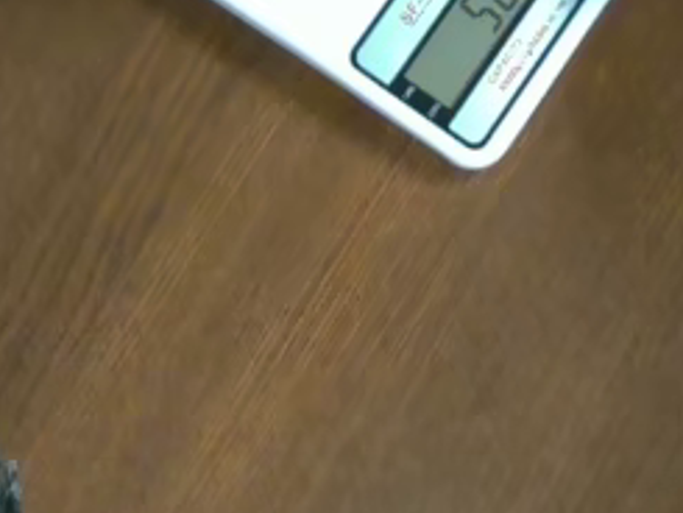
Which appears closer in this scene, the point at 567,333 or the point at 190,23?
the point at 567,333

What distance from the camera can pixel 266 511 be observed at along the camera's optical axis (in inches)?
12.76

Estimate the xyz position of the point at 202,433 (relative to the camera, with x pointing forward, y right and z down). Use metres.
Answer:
(0.329, -0.047, 0.061)

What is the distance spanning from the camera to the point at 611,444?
311 millimetres

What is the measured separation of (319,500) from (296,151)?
12.3 cm

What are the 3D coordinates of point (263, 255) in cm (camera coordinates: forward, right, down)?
(33.0, -2.7, -0.1)

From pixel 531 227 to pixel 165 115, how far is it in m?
0.14

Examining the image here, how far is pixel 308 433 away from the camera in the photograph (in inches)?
12.75

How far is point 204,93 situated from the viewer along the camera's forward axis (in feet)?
1.10

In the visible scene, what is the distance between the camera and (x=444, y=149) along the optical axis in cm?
30.8

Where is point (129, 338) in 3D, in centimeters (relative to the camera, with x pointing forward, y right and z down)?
(33.4, -7.3, 2.9)

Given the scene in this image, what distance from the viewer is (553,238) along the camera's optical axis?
1.041 ft

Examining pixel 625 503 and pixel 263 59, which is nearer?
pixel 625 503

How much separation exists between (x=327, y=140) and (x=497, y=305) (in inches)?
3.35

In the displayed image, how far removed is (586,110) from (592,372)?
94 mm

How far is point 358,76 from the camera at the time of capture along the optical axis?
0.31m

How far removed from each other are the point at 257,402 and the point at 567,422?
0.356 ft

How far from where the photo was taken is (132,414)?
13.07 inches

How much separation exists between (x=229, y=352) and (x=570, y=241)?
0.13 metres

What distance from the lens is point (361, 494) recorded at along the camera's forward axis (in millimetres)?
320
